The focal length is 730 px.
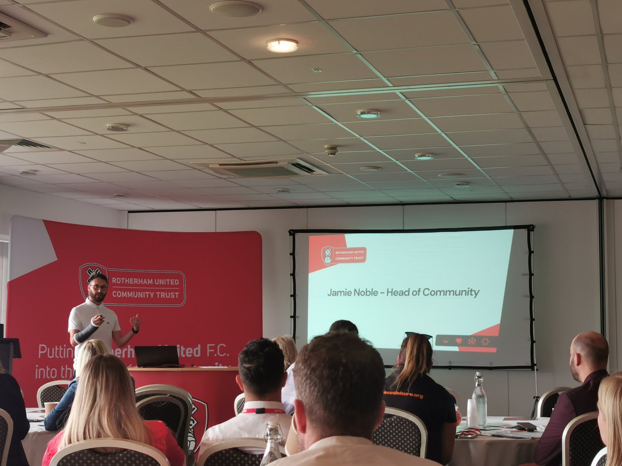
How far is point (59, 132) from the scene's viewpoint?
21.0 ft

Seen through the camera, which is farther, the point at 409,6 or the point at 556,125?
the point at 556,125

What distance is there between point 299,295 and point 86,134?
5275mm

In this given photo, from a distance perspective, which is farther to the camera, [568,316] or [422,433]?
[568,316]

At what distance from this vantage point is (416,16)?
372cm

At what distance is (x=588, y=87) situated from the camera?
16.4ft

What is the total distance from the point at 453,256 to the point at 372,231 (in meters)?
1.24

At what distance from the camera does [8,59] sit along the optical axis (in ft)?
14.5

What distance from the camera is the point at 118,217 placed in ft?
38.8

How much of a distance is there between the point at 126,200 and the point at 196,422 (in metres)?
3.92

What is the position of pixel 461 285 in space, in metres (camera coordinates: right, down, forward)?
(2.14, 0.75, 10.30)

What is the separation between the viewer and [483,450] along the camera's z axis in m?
4.78

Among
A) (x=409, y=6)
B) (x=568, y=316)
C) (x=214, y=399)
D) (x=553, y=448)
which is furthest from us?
(x=568, y=316)

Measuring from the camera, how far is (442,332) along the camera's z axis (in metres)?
10.4

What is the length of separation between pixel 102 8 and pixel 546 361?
8.27m

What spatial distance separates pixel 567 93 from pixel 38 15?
3505 millimetres

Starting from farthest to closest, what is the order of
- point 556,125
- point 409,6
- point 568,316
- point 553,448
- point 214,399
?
point 568,316
point 214,399
point 556,125
point 553,448
point 409,6

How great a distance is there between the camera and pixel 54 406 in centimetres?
537

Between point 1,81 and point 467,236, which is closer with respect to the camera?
point 1,81

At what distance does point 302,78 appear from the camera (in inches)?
190

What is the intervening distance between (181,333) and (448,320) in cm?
384

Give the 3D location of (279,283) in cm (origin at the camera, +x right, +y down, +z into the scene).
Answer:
(-50, 78, 1127)

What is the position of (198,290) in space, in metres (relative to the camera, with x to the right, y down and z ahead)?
(-1.66, 0.86, 10.76)
